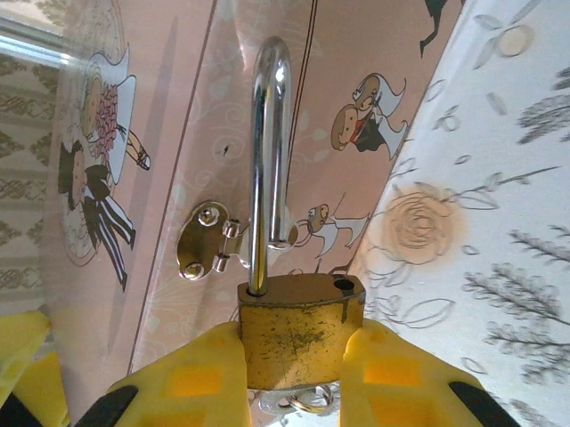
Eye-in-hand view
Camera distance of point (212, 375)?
Roughly 0.068 meters from the viewpoint.

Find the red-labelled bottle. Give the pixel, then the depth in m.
I don't see a red-labelled bottle.

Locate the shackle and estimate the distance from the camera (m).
(270, 151), 0.075 meters

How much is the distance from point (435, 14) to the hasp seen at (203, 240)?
0.102 meters or so.

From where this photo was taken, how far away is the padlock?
About 0.082 meters.

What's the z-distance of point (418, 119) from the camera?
The depth is 0.127 meters.

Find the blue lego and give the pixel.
I can't answer that: there isn't a blue lego in the photo.

